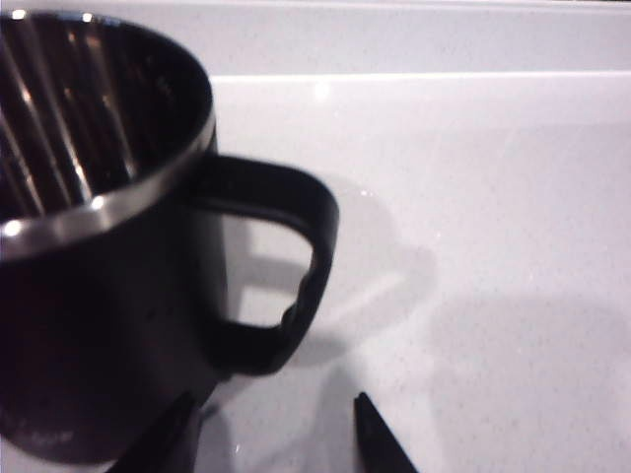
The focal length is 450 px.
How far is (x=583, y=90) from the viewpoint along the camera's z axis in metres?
0.37

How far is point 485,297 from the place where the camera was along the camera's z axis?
211 mm

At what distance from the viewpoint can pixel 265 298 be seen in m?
0.20

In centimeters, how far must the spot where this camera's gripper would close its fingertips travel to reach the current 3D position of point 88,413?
5.8

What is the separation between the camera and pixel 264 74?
0.33 meters

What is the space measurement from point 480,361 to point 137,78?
166 mm

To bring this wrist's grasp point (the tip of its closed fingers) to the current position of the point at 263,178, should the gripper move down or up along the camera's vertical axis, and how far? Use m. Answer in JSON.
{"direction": "up", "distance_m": 0.050}

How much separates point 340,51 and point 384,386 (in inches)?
9.72

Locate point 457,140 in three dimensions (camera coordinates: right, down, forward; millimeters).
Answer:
(92, -64, 301)

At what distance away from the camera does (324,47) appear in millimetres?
324

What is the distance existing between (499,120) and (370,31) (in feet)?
0.37

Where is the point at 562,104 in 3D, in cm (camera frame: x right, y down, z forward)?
(18.8, -10.1, 35.0)

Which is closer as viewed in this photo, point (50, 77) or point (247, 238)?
point (50, 77)

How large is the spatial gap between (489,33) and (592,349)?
0.25 metres

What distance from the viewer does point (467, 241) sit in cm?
23.6

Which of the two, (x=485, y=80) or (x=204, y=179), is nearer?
(x=204, y=179)

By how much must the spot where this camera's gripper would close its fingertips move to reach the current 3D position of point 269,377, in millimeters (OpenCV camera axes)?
(-11, 18, 78)

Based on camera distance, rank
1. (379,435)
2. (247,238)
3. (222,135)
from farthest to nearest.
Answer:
(222,135) → (247,238) → (379,435)

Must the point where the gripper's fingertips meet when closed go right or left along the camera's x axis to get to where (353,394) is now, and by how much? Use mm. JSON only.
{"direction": "right", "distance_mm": 21}

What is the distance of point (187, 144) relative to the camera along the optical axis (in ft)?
0.32

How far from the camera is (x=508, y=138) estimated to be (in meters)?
0.31

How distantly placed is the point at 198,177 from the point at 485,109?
28.8cm

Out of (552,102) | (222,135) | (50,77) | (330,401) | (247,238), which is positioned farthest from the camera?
(552,102)

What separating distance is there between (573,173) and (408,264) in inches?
5.73

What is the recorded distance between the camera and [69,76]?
0.462 feet

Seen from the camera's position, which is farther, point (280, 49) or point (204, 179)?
point (280, 49)

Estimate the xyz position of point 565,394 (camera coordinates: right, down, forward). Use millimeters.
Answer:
(98, 64, 180)
